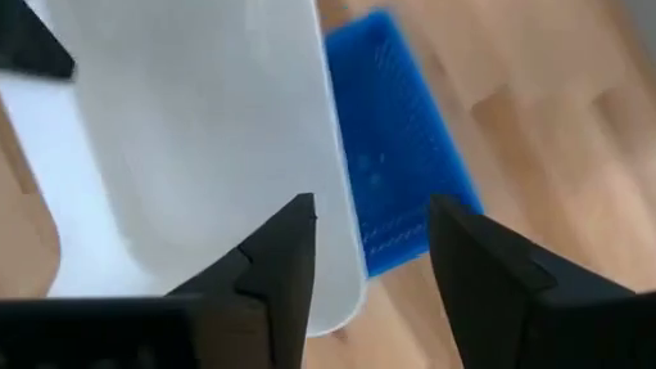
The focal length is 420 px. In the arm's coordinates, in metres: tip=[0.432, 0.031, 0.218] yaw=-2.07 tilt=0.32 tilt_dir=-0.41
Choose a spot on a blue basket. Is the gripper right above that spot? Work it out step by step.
Blue basket: at (398, 157)
Where the gripper would land: (355, 151)
Gap right in the picture: about 0.034 m
Gap up in the picture: about -0.004 m
Picture right, in the arm's axes = (cos(yaw), sin(yaw)) = (cos(-2.07), sin(-2.07)) = (-0.479, -0.878)
Picture up, in the arm's axes = (-sin(yaw), cos(yaw)) = (0.878, -0.479)
Move = gap right * picture right + gap up * picture up = 0.034 * (-0.479, -0.878) + (-0.004) * (0.878, -0.479) = (-0.020, -0.028) m
Goal = tip + move = (0.432, 0.031) + (-0.020, -0.028) = (0.412, 0.003) m
Distance to move = sqrt((-0.020)^2 + (-0.028)^2) = 0.034 m
Lined up (within 0.02 m)? 0.034 >= 0.02, so no
